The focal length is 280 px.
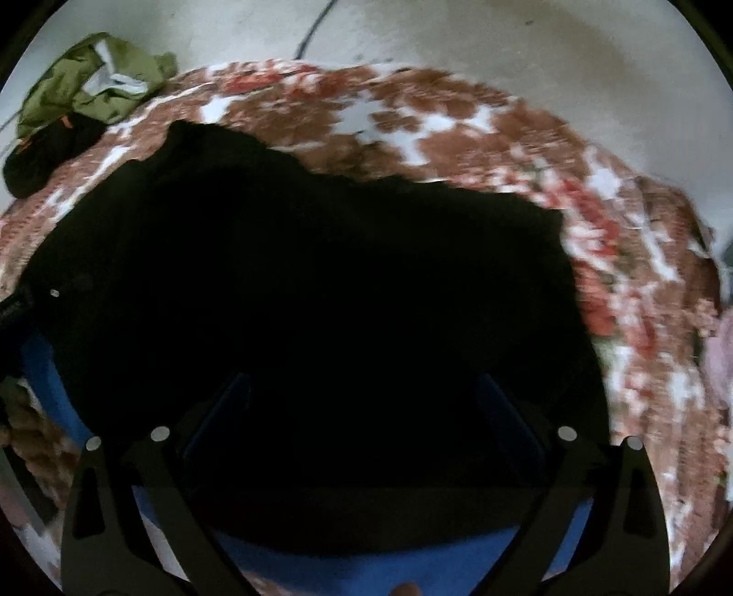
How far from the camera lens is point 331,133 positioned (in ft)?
1.200

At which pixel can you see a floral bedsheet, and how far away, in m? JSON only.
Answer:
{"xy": [458, 119], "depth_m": 0.390}

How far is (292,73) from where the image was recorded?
0.427m

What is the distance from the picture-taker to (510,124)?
0.381 meters

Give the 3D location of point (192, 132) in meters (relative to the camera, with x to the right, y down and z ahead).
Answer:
(-0.173, -0.161, 0.203)

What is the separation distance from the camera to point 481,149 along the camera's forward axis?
36.5cm

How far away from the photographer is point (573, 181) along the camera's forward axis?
0.357 m

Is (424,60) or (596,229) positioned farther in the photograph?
(424,60)

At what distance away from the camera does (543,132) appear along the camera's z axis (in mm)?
373

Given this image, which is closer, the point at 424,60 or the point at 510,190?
the point at 510,190

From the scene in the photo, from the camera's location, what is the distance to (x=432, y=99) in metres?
0.403

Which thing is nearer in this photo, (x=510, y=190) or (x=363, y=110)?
(x=510, y=190)

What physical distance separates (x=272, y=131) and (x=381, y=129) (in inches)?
6.59

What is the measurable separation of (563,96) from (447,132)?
0.315m

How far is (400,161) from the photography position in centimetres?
34.6

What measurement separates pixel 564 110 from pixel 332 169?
1.676 feet

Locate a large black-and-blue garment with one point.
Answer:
(320,293)

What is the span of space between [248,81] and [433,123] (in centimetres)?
38.7

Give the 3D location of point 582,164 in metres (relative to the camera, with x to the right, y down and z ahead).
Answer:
(0.404, -0.245, 0.365)
